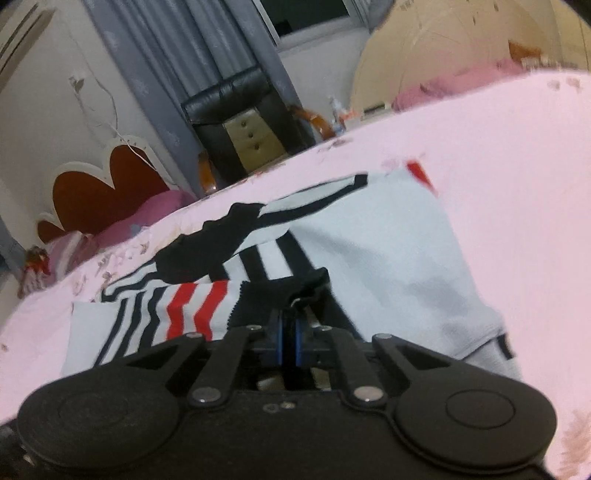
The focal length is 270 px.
is the spot at 202,207 behind the spot at 439,71 depth-wise
Reply YES or NO. NO.
The spot at 510,292 closer than 0.08 metres to the lens? Reply YES or NO. NO.
which is deeper the spot at 373,76 or the spot at 361,294 The spot at 373,76.
So how far away from us is the spot at 134,72 in this picture? 1.089 metres.
The spot at 200,70 is how far from the camera? 1.185 metres.
Could you tell me how far apart the spot at 202,207 and the spot at 134,72 really are? 1.357 metres.
What's the length of the vector from the spot at 361,294 to the spot at 373,76? 1.574 metres.
